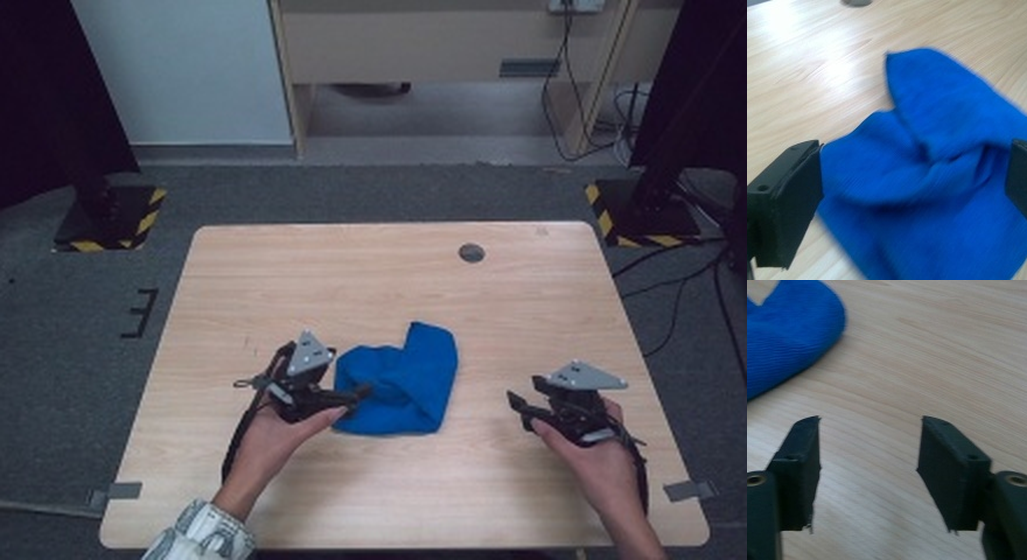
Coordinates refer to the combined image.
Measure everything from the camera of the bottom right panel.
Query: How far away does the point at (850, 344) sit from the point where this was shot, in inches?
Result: about 8.6 inches
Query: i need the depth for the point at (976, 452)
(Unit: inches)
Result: about 3.0 inches
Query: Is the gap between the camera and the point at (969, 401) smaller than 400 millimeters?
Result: yes
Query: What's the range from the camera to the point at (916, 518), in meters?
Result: about 0.141 meters
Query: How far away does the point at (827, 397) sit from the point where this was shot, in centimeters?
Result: about 18.2 centimeters
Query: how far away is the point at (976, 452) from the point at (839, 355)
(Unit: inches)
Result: about 6.3 inches
